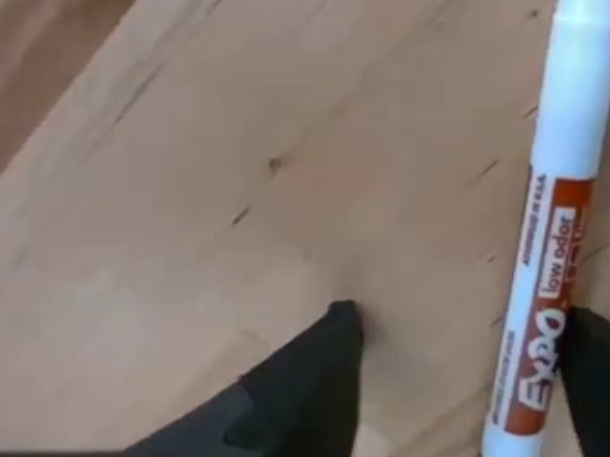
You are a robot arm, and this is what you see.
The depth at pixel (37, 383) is 10.6 cm.
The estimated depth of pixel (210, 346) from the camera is 9.6 cm.
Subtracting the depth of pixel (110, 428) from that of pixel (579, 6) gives -5.0 cm.
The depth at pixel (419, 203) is 7.6 cm.
